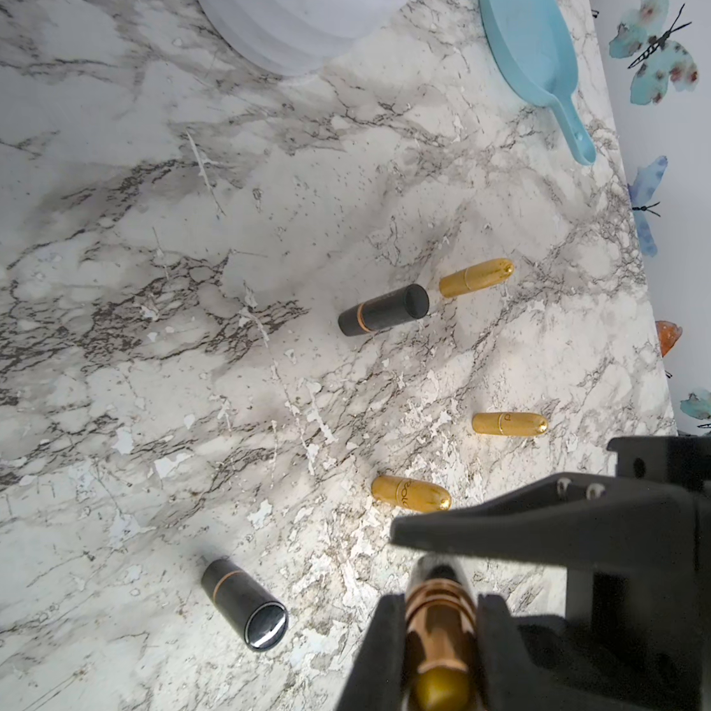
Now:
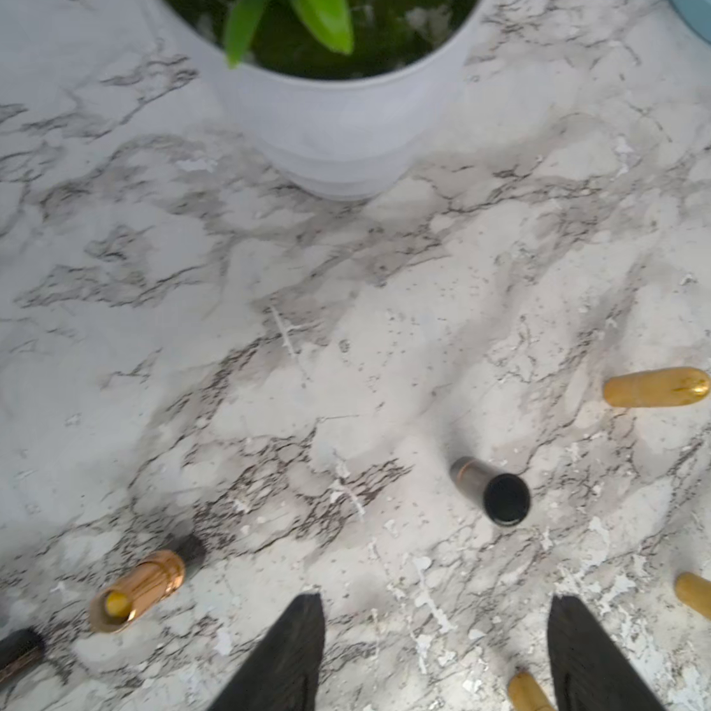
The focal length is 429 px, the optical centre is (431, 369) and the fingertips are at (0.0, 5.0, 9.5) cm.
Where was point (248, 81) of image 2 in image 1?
out of view
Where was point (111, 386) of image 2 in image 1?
out of view
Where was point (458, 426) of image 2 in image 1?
[346, 286]
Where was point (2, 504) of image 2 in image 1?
out of view
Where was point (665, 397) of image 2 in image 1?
[484, 279]
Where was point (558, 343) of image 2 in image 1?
[414, 243]
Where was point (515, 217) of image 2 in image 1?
[391, 142]
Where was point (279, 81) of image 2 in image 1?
out of view
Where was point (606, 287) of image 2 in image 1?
[444, 215]
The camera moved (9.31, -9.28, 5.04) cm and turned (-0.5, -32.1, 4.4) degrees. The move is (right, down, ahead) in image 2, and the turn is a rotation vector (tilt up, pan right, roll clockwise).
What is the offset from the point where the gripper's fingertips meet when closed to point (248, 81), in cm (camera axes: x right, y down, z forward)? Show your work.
In image 1: out of view, so can't triangulate
Depth: about 13.9 cm
Right of the camera: about -6.0 cm
Down from the camera: about -8.8 cm
Offset = (right, down, depth) - fingertips = (-6.0, -8.8, 13.9) - (0.0, 5.0, 9.5) = (-6.0, -13.8, 4.4) cm
Between the fingers? no
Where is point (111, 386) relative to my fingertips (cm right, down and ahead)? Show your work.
In image 1: out of view, so can't triangulate
Depth: about 22.5 cm
Right of the camera = (x - centre x) * depth / focal length = (111 - 431) * 22.5 / 429 = -16.8 cm
Down from the camera = (y - centre y) * depth / focal length = (386 - 369) * 22.5 / 429 = 0.9 cm
Offset = (right, down, depth) - fingertips = (-16.8, 0.9, 22.5) - (0.0, 5.0, 9.5) = (-16.8, -4.1, 13.0) cm
Between the fingers? no
